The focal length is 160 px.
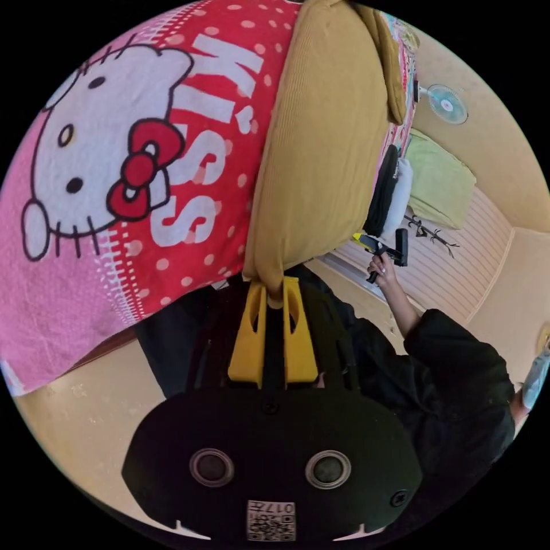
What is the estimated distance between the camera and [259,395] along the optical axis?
50 mm

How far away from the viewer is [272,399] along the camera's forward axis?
48mm

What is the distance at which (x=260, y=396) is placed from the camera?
49 mm
